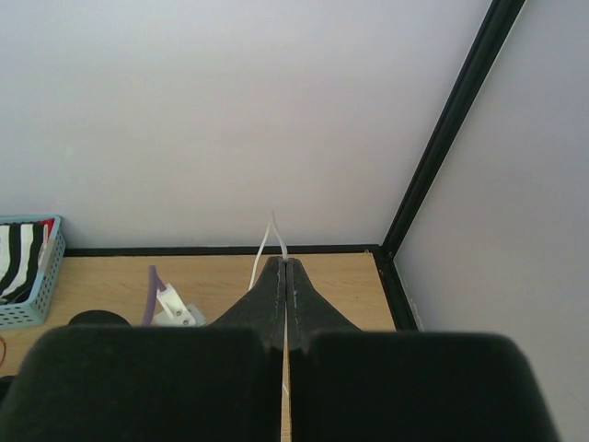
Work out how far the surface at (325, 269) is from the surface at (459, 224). I'd say 29.4 cm.
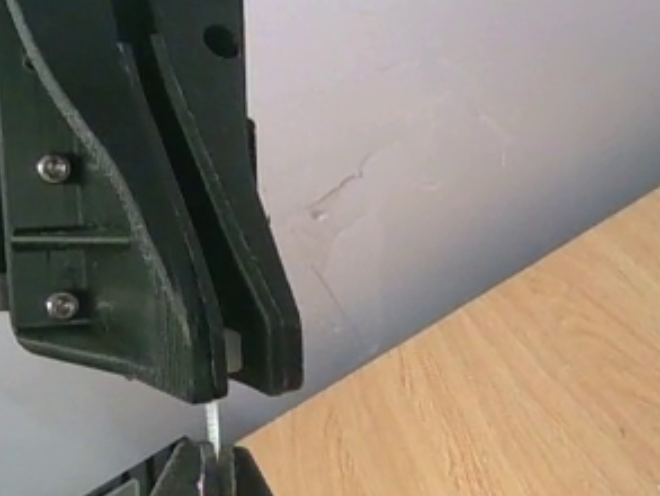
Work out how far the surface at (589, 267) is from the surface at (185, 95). I'd say 64.2 cm.
